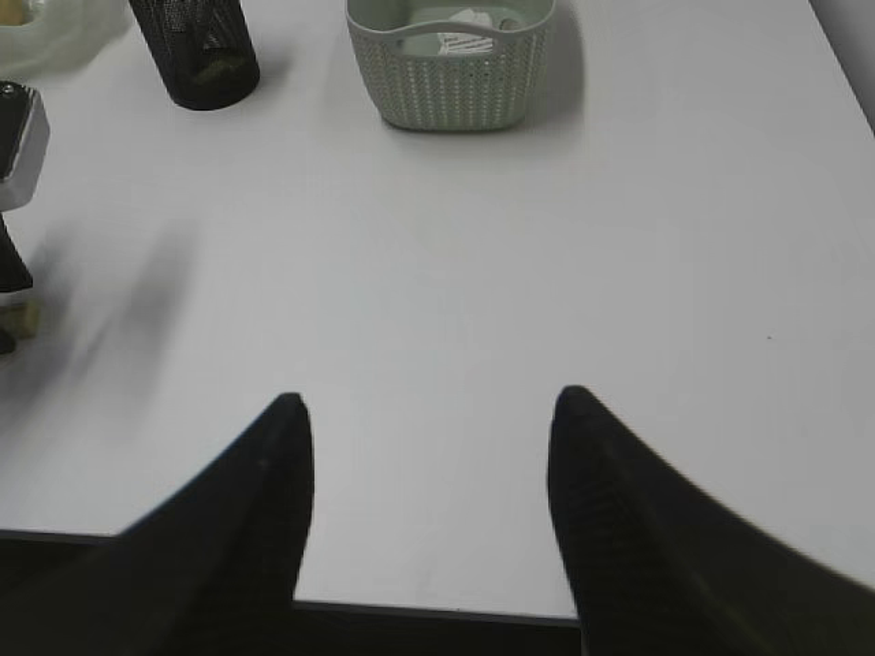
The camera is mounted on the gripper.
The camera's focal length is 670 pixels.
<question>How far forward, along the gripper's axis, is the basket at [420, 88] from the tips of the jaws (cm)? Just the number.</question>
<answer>40.3</answer>
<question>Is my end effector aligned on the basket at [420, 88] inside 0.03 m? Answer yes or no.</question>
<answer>Yes.</answer>
